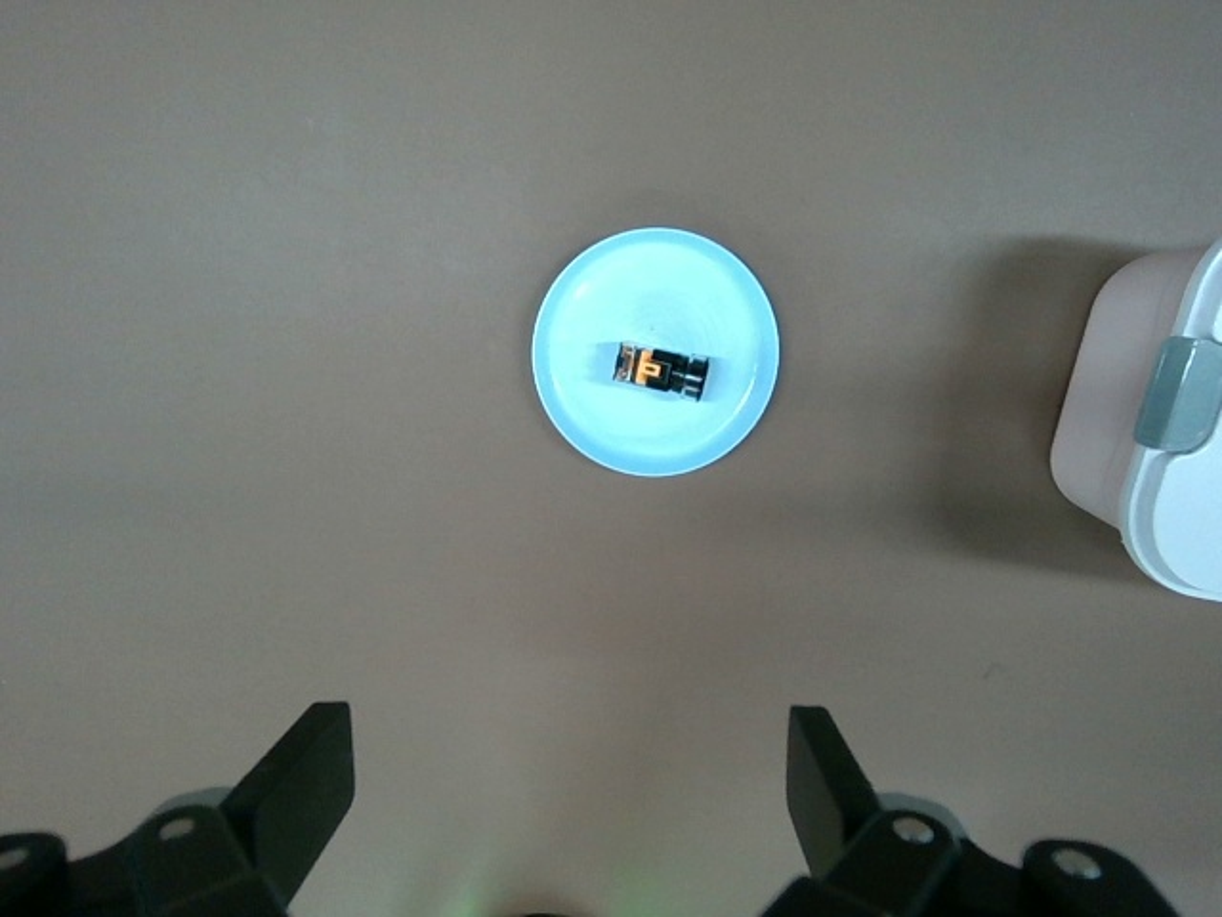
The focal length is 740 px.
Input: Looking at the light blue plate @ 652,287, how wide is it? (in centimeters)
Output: 18.5 cm
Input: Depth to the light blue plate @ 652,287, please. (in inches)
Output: 22.1 in
